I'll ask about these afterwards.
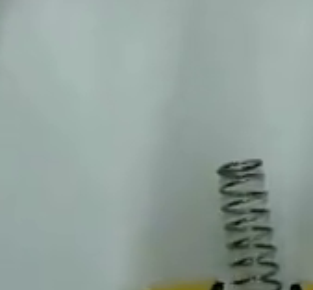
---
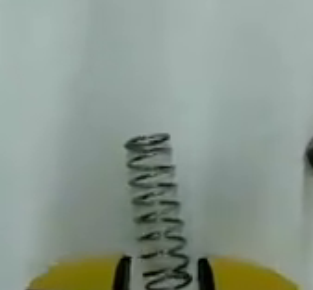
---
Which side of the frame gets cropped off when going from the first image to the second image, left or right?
left
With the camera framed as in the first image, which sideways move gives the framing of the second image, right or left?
right
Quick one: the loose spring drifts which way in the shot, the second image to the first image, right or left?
right
